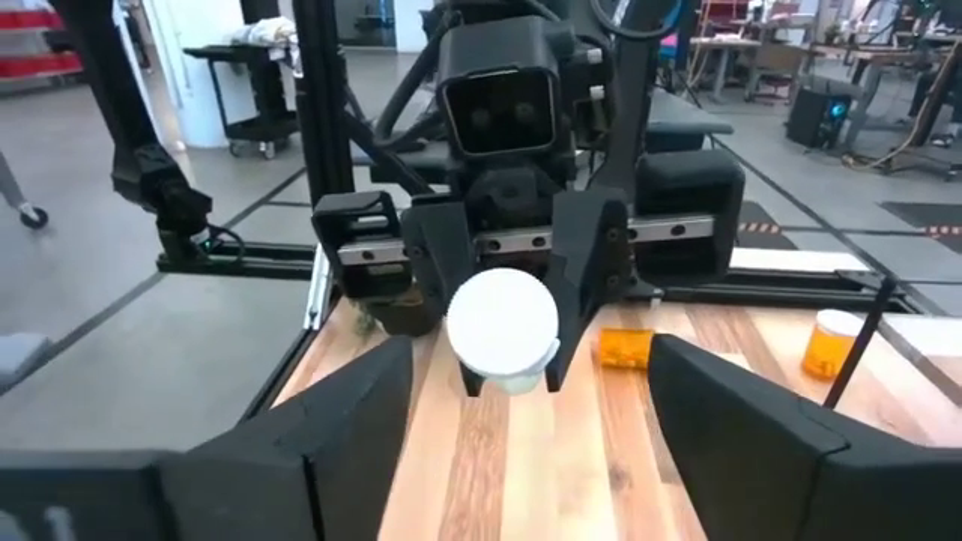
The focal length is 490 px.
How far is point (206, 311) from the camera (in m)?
2.02
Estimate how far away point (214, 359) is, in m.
1.76
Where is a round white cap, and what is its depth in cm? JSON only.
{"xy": [502, 310], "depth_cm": 11.9}
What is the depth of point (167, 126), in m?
3.81
